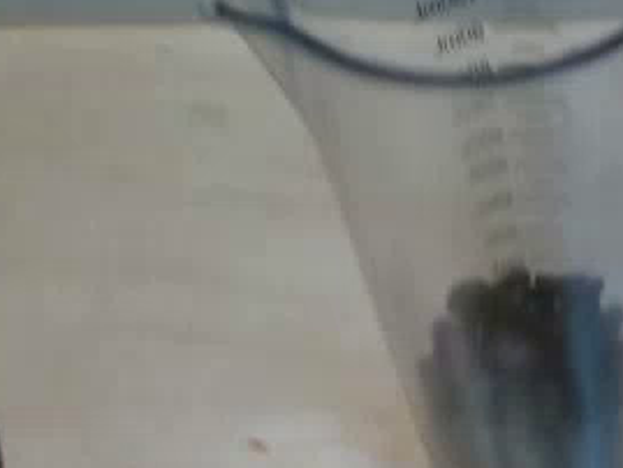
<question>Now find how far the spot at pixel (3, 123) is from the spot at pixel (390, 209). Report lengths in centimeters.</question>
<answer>17.1</answer>
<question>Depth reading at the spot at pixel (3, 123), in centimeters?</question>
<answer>31.7</answer>
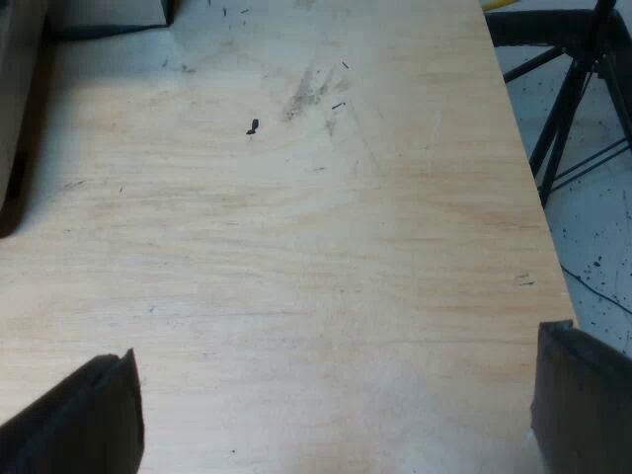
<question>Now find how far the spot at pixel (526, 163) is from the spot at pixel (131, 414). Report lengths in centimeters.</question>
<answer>30.7</answer>
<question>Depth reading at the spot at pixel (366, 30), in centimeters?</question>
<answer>41.8</answer>
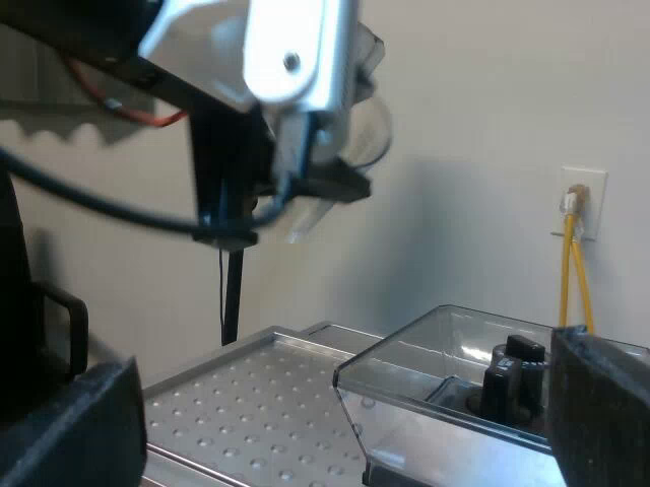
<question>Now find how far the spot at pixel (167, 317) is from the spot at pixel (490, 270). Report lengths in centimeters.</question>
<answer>89.0</answer>
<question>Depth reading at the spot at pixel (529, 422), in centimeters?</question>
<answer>32.2</answer>
